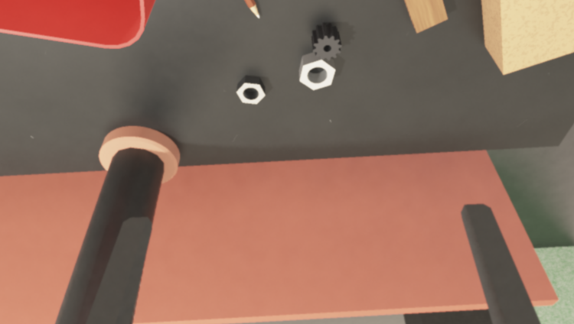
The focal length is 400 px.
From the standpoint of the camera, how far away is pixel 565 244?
7.041 feet

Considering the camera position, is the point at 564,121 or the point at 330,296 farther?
the point at 330,296

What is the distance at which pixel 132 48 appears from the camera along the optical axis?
0.385 metres

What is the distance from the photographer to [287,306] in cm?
56.4

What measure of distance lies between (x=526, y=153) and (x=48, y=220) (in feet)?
5.315

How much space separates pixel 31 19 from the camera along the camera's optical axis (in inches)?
11.10

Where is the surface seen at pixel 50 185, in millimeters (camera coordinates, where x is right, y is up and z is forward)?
(-425, -42, 730)

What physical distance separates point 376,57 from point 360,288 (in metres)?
0.337

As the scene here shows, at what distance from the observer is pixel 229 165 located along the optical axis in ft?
2.425

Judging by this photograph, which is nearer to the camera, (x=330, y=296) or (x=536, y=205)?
(x=330, y=296)

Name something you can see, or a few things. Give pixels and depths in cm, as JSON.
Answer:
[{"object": "gear", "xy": [326, 41], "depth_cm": 35.7}, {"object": "nut", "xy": [319, 77], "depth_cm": 40.7}]

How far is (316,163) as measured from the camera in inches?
28.82

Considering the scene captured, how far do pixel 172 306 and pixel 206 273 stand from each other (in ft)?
0.205

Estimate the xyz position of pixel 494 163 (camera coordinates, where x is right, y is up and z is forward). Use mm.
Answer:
(844, -8, 1606)

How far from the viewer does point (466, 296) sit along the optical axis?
55.8cm

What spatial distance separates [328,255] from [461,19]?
0.381 m

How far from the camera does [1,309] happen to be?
0.584 meters

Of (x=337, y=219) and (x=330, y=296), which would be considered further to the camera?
(x=337, y=219)
